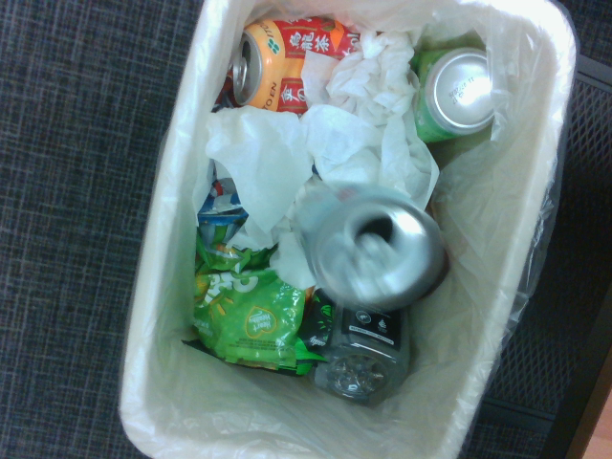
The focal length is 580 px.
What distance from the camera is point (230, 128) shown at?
0.375 metres

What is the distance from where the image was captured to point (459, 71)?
39.3 cm

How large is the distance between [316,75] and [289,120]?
46 millimetres

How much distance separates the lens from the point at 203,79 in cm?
31.0

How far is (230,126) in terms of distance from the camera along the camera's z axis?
1.230 ft

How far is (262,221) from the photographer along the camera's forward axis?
405mm

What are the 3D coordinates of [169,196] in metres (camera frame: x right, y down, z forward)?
(-0.075, -0.015, 0.316)

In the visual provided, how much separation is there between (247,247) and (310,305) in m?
0.068

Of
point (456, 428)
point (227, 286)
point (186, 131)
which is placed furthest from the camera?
point (227, 286)

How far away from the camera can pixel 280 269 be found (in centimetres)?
43.3

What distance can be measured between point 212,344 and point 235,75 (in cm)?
20.1

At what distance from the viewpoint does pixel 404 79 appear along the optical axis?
1.398 ft

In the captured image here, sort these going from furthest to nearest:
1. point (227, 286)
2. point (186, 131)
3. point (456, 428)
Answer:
point (227, 286)
point (456, 428)
point (186, 131)

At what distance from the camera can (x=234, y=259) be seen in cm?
43.4

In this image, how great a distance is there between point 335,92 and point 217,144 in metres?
0.100

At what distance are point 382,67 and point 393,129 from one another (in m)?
0.046

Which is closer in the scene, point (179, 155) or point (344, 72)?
point (179, 155)

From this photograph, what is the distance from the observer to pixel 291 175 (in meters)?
0.404

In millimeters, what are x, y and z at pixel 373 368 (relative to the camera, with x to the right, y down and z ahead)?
(49, 108, 433)

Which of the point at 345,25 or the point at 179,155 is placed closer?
the point at 179,155

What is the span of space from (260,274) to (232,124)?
120 millimetres

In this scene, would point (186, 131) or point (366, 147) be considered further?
point (366, 147)

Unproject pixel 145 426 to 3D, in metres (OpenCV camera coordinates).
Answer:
(-0.093, 0.118, 0.338)
